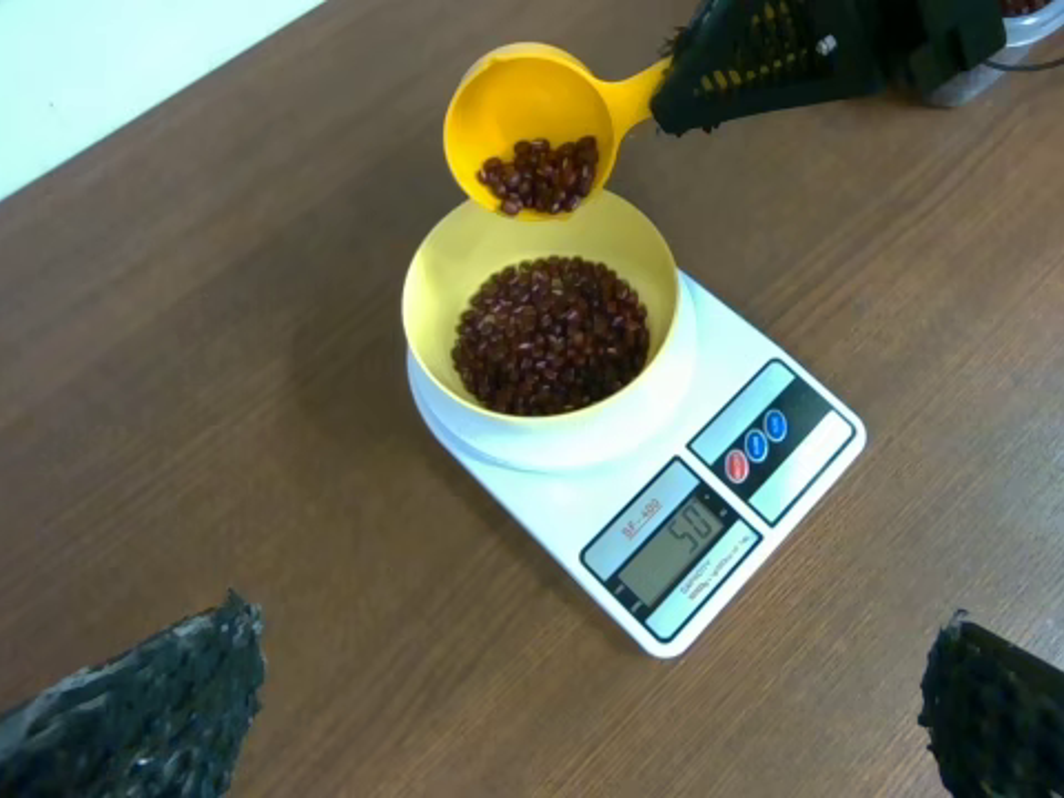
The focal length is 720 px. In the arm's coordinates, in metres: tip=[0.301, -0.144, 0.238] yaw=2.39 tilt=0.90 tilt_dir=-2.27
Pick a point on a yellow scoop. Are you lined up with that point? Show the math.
Yellow scoop: pixel (504, 100)
Where the gripper would land if lowered straight down: (633, 714)
Error right in the picture ≈ -0.044 m
Error up in the picture ≈ 0.205 m
Picture right, in the arm's axes = (cos(yaw), sin(yaw)) = (cos(2.39), sin(2.39)) = (-0.731, 0.683)
Picture up, in the arm's axes = (-sin(yaw), cos(yaw)) = (-0.683, -0.731)
Move = error right * picture right + error up * picture up = -0.044 * (-0.731, 0.683) + 0.205 * (-0.683, -0.731) = (-0.108, -0.180) m
Target = tip + move = (0.301, -0.144) + (-0.108, -0.180) = (0.193, -0.324) m
Length of the move = sqrt((-0.108)^2 + (-0.180)^2) = 0.210 m
Lined up (within 0.02 m)? 0.210 >= 0.02, so no
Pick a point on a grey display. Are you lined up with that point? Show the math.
Grey display: pixel (668, 539)
Where the gripper would land if lowered straight down: (633, 714)
Error right in the picture ≈ 0.017 m
Error up in the picture ≈ 0.073 m
Picture right, in the arm's axes = (cos(yaw), sin(yaw)) = (cos(2.39), sin(2.39)) = (-0.731, 0.683)
Picture up, in the arm's axes = (-sin(yaw), cos(yaw)) = (-0.683, -0.731)
Move = error right * picture right + error up * picture up = 0.017 * (-0.731, 0.683) + 0.073 * (-0.683, -0.731) = (-0.062, -0.042) m
Target = tip + move = (0.301, -0.144) + (-0.062, -0.042) = (0.239, -0.186) m
Length of the move = sqrt((-0.062)^2 + (-0.042)^2) = 0.075 m
Lined up (within 0.02 m)? 0.075 >= 0.02, so no
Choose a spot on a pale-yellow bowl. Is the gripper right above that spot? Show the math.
Pale-yellow bowl: pixel (426, 311)
Where the gripper would land if lowered straight down: (633, 714)
Error right in the picture ≈ -0.091 m
Error up in the picture ≈ 0.164 m
Picture right, in the arm's axes = (cos(yaw), sin(yaw)) = (cos(2.39), sin(2.39)) = (-0.731, 0.683)
Picture up, in the arm's axes = (-sin(yaw), cos(yaw)) = (-0.683, -0.731)
Move = error right * picture right + error up * picture up = -0.091 * (-0.731, 0.683) + 0.164 * (-0.683, -0.731) = (-0.045, -0.182) m
Target = tip + move = (0.301, -0.144) + (-0.045, -0.182) = (0.256, -0.326) m
Length of the move = sqrt((-0.045)^2 + (-0.182)^2) = 0.187 m
Lined up (within 0.02 m)? 0.187 >= 0.02, so no
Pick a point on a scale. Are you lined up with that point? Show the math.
Scale: pixel (783, 422)
Where the gripper would land if lowered straight down: (633, 714)
Error right in the picture ≈ 0.074 m
Error up in the picture ≈ 0.131 m
Picture right, in the arm's axes = (cos(yaw), sin(yaw)) = (cos(2.39), sin(2.39)) = (-0.731, 0.683)
Picture up, in the arm's axes = (-sin(yaw), cos(yaw)) = (-0.683, -0.731)
Move = error right * picture right + error up * picture up = 0.074 * (-0.731, 0.683) + 0.131 * (-0.683, -0.731) = (-0.144, -0.045) m
Target = tip + move = (0.301, -0.144) + (-0.144, -0.045) = (0.157, -0.189) m
Length of the move = sqrt((-0.144)^2 + (-0.045)^2) = 0.151 m
Lined up (within 0.02 m)? 0.151 >= 0.02, so no
